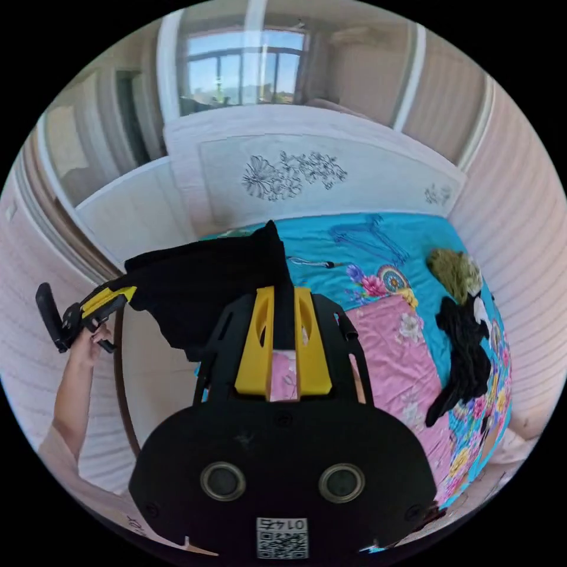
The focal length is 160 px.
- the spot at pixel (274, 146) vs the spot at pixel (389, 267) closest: the spot at pixel (274, 146)
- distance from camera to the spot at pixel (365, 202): 743 mm
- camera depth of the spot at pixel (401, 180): 653 mm
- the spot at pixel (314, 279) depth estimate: 613 mm
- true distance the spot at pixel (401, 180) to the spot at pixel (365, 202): 271 mm
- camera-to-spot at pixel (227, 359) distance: 68 mm
